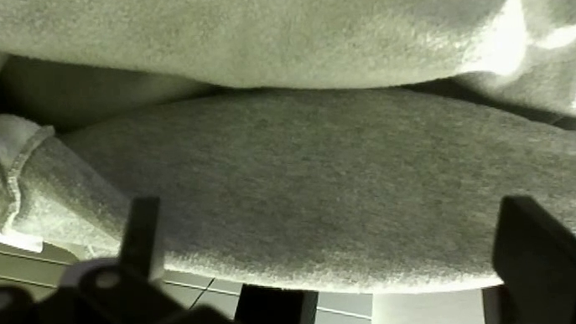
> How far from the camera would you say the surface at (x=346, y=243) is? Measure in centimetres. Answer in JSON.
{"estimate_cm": 29.2}
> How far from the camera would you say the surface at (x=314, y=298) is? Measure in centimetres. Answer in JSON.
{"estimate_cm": 127.0}
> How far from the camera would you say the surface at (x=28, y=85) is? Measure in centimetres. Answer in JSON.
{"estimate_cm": 30.6}
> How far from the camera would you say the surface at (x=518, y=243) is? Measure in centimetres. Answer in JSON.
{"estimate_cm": 15.6}
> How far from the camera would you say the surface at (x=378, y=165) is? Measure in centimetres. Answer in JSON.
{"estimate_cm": 31.1}
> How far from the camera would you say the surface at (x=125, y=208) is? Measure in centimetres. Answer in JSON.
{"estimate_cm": 25.9}
